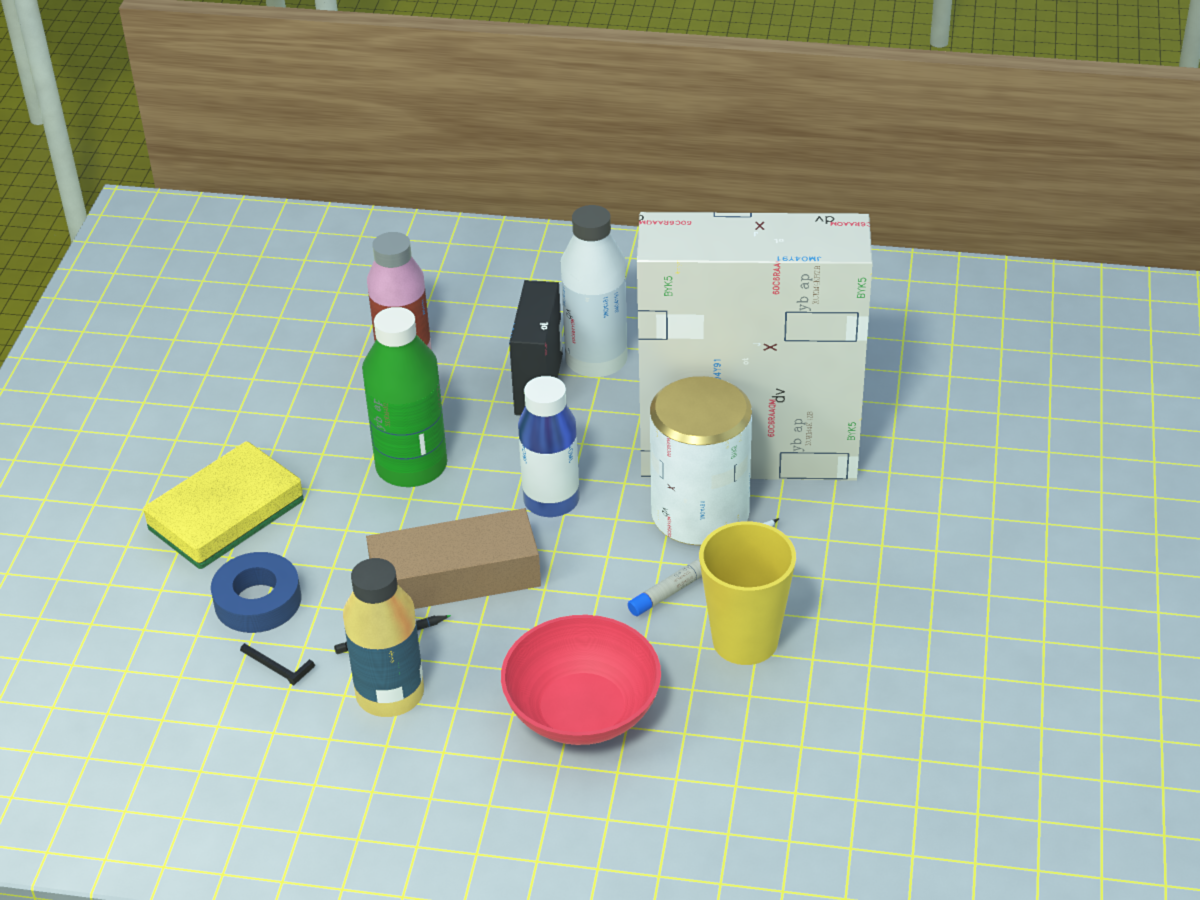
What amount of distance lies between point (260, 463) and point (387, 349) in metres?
0.15

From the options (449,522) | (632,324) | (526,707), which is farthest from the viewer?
(632,324)

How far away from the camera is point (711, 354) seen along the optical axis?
1591mm

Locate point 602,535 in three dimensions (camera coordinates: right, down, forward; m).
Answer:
(0.002, 0.064, 1.634)

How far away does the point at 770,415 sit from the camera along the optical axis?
162.8cm

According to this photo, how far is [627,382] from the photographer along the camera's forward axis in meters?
1.76

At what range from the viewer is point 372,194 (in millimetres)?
2108

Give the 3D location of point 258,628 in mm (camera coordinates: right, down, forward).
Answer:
(-246, 129, 1568)

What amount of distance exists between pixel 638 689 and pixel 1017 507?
34.4 centimetres

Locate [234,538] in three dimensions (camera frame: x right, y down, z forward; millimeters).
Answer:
(-274, 66, 1629)

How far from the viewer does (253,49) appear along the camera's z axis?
79.37 inches

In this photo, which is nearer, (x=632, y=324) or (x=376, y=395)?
(x=376, y=395)

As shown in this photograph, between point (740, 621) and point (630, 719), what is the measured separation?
107 mm

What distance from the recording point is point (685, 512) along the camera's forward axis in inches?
62.88

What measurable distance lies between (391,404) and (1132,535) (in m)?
0.56

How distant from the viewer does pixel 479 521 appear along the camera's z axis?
1599 mm

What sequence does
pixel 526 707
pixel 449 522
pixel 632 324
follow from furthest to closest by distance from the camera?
pixel 632 324 → pixel 449 522 → pixel 526 707

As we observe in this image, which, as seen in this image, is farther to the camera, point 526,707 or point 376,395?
point 376,395

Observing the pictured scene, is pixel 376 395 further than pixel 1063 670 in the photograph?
Yes

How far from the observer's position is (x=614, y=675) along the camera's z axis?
1522 mm

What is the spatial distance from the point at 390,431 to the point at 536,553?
159mm

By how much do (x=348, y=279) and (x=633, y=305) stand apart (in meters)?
0.25

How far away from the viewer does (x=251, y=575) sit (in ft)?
5.24
